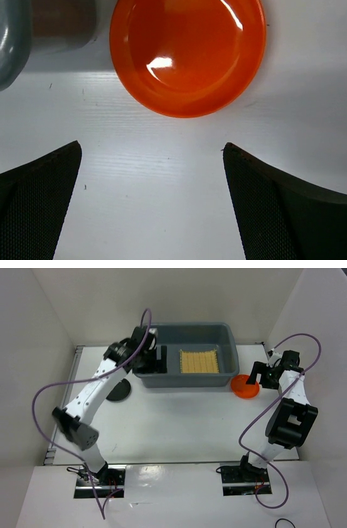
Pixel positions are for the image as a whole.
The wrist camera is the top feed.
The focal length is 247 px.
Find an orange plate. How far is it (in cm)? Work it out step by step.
Position in the image: (188, 38)
Endpoints: (109, 42), (265, 42)
Span in pixels = 265 - 109 = 156 px
Physical span ≈ 15.5 cm
Distance = focal length × physical span / span in pixels = 247 × 15.5 / 156 = 24.5 cm
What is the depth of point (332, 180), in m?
0.244
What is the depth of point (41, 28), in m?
0.185
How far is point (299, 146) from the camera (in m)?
0.245
